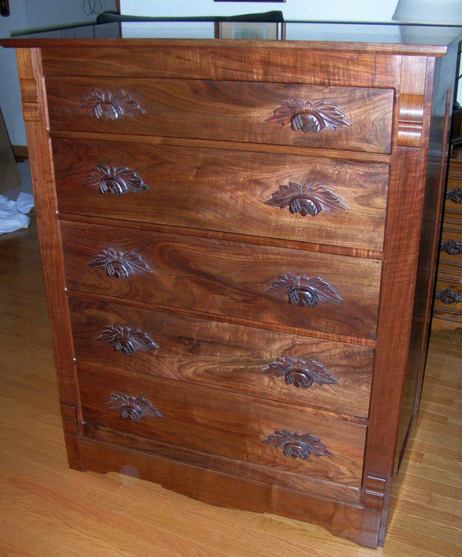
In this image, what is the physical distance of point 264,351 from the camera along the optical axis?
1359mm

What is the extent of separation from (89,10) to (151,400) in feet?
14.6

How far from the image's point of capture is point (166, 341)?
4.76 feet

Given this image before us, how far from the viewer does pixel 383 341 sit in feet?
4.12

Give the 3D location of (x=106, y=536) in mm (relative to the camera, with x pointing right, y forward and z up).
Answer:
(-285, 1479, -592)

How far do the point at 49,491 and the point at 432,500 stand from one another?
948 mm

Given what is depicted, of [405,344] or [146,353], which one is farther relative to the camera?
[146,353]

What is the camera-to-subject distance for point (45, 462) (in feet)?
5.66

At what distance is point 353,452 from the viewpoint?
137 cm

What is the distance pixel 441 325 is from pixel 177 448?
1.18m

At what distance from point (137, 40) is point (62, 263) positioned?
539 millimetres

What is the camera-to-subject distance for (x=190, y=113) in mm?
1232

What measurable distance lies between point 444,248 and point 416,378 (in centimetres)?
73

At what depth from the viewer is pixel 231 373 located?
55.4 inches

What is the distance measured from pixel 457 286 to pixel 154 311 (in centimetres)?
124

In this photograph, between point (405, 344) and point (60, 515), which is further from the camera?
point (60, 515)

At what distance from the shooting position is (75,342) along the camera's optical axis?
5.13ft

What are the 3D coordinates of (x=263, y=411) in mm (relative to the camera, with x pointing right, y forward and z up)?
(71, 1414, -292)

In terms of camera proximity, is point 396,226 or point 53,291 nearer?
point 396,226

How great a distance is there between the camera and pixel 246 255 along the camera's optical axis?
1293 millimetres

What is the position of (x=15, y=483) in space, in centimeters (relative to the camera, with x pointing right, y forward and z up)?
(-55, 164, -52)
